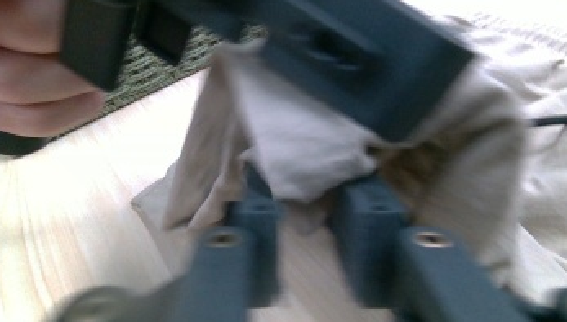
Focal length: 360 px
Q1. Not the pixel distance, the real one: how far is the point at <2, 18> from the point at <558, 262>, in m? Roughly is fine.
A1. roughly 0.23 m

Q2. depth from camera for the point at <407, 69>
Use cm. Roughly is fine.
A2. 7 cm from the camera.

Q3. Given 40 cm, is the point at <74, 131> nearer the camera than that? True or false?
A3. true

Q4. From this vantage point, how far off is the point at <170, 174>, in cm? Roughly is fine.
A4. It's about 24 cm away.

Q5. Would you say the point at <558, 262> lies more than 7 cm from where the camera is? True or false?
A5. true

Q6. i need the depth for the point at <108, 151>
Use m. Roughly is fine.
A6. 0.26 m, roughly.

